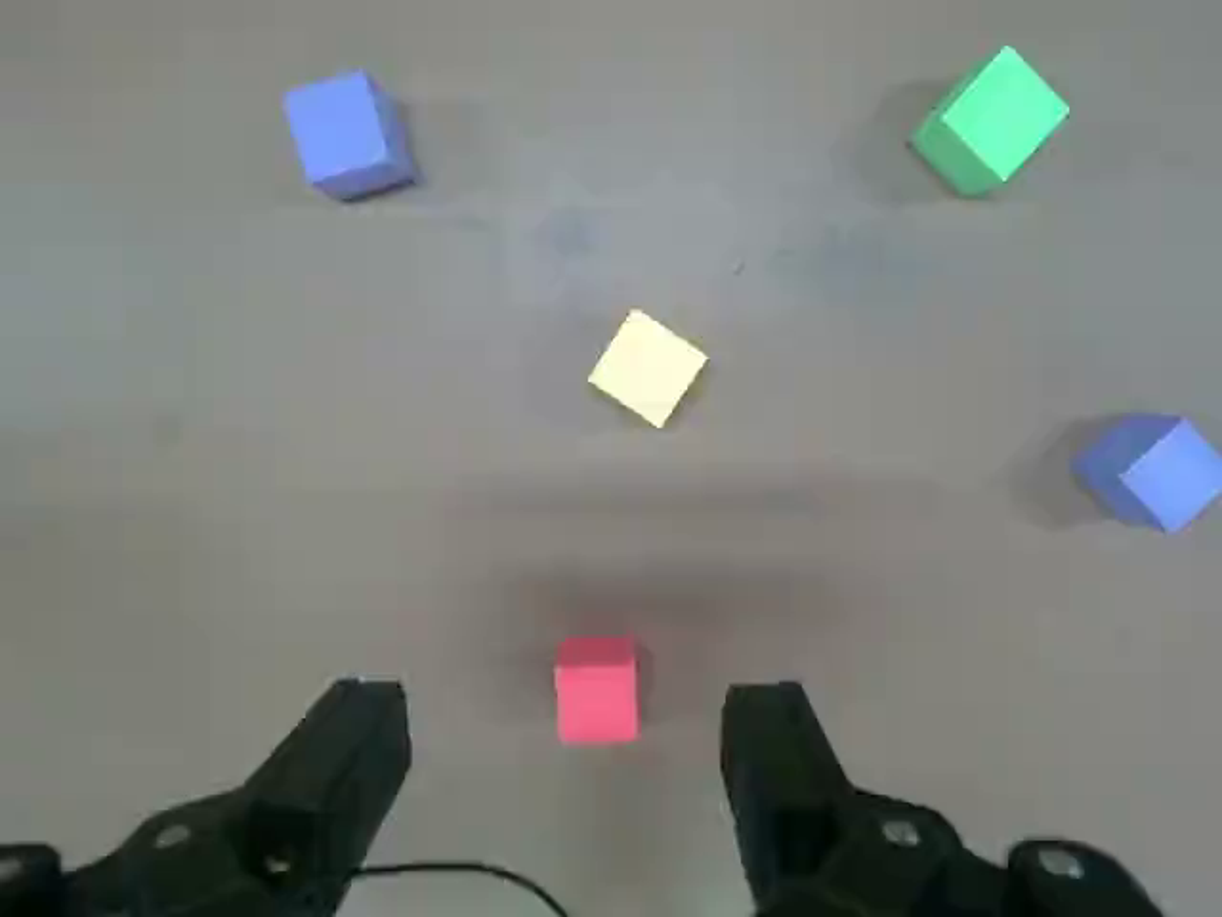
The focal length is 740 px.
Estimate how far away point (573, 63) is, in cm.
53.7
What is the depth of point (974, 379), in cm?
56.6
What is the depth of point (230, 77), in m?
0.545
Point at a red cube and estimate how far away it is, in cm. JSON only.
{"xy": [596, 690], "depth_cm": 55.4}
